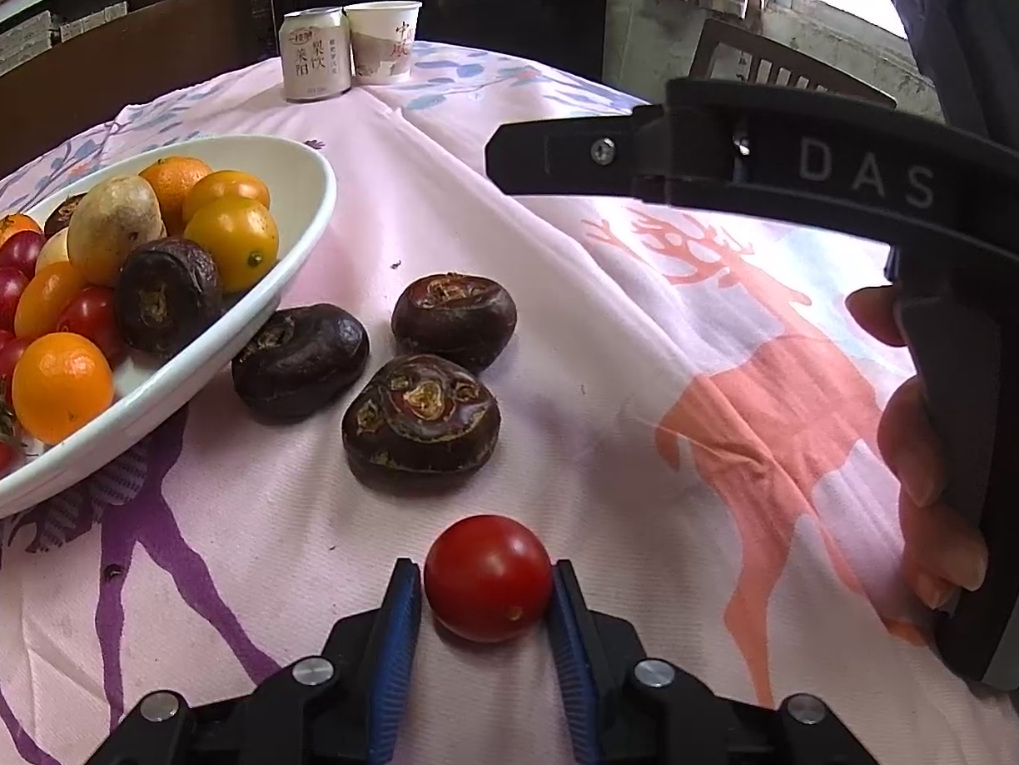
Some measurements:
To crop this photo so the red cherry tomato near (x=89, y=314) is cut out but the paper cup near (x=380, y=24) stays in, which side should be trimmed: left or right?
left

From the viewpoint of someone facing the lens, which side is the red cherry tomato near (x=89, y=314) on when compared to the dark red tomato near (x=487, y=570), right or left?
right

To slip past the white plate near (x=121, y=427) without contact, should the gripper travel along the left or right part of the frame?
right

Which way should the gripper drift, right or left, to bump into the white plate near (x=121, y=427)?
left

